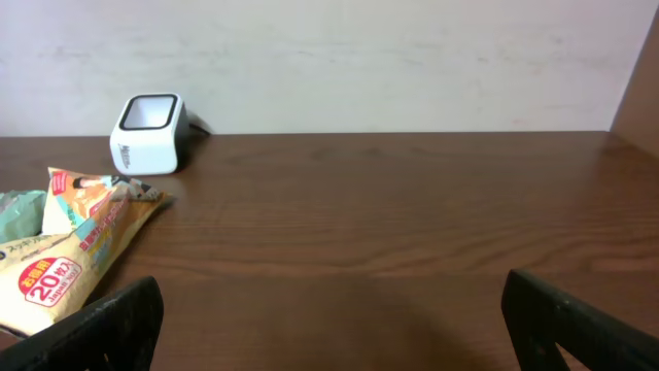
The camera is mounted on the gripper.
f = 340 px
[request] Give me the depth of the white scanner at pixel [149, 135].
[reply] Depth: 46.3cm.
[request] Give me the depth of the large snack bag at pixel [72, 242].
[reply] Depth: 28.1cm.
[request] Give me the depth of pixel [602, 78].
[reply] Depth: 57.9cm.
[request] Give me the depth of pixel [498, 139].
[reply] Depth: 58.8cm.
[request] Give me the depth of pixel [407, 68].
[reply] Depth: 56.3cm.
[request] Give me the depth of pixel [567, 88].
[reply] Depth: 58.4cm.
